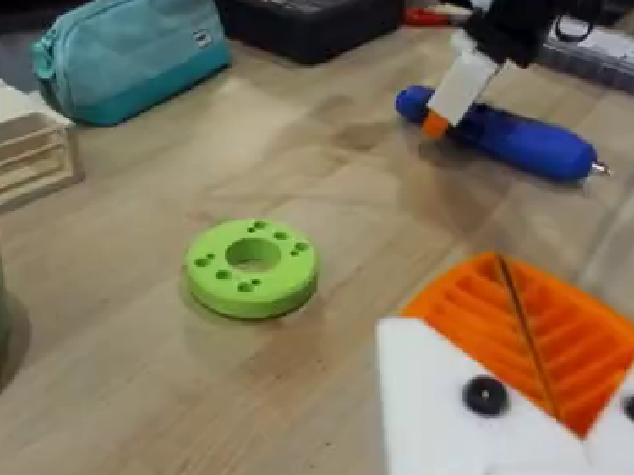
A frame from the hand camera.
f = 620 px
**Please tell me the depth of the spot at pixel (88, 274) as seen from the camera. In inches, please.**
16.7in

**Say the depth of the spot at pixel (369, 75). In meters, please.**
0.744m

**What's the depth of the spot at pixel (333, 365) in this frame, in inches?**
14.7in

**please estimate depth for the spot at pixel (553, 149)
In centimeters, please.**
54.2cm

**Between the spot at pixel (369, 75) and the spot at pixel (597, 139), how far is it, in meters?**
0.271m

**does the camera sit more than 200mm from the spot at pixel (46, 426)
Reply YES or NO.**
YES

